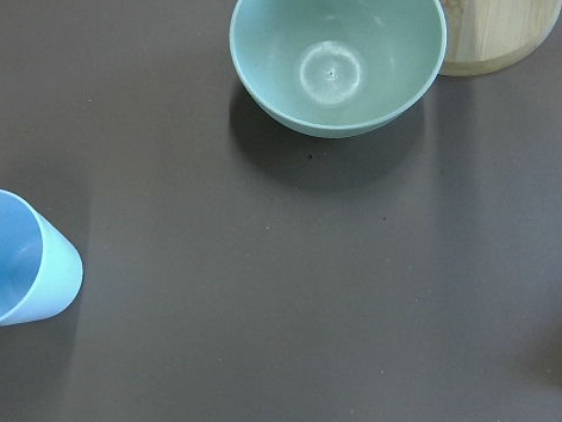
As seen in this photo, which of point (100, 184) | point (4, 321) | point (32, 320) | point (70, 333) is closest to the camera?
point (4, 321)

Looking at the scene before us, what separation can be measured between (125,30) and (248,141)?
0.441ft

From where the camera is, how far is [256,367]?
349mm

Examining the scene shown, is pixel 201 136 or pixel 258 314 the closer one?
pixel 258 314

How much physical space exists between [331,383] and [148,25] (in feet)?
0.95

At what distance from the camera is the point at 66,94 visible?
15.82 inches

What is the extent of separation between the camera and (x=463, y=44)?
0.39 m

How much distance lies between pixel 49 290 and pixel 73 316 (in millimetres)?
58

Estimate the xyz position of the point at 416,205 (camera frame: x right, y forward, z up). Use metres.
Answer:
(0.089, 0.373, 0.004)

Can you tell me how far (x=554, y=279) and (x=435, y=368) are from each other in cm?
9.5

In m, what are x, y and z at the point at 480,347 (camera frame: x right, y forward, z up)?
(0.122, 0.349, -0.083)

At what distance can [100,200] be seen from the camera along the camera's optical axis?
38.0 centimetres

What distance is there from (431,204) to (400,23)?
0.12m

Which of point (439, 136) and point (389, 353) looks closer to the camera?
point (389, 353)

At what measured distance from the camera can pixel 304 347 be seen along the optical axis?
35.1 cm

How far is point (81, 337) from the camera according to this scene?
35.6 cm

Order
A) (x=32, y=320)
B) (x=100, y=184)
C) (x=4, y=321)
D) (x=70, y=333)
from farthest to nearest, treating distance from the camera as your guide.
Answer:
(x=100, y=184) → (x=70, y=333) → (x=32, y=320) → (x=4, y=321)

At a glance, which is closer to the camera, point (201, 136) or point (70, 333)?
point (70, 333)

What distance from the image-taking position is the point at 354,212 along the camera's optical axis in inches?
14.66

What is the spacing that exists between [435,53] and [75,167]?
0.836ft

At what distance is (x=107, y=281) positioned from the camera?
14.38 inches

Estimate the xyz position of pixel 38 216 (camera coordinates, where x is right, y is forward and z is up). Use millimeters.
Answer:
(-133, 295, -3)

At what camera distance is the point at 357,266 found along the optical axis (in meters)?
0.36
